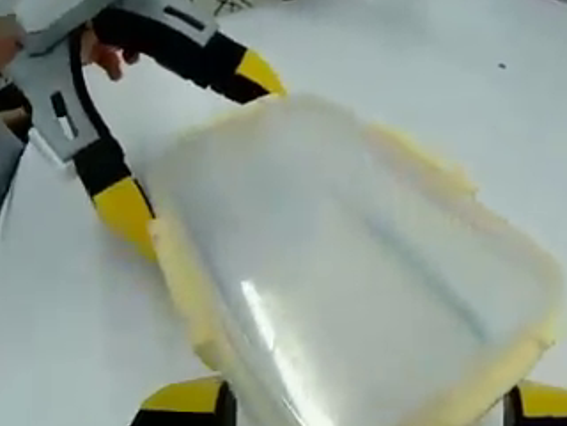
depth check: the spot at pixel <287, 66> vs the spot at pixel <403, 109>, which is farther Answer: The spot at pixel <287, 66>.
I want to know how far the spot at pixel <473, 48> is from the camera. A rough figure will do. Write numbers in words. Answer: Forty-one centimetres.
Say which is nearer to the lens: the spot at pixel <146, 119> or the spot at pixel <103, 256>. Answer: The spot at pixel <103, 256>.
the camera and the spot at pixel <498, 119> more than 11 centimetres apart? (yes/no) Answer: Yes.
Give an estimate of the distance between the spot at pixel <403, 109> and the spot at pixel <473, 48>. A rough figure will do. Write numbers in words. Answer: Twenty-one centimetres.
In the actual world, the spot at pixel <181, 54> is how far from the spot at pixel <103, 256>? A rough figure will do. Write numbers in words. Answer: Fourteen centimetres.
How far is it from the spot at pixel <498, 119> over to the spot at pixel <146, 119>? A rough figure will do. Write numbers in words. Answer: Thirty-five centimetres.
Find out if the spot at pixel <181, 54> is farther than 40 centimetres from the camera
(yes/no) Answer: No.
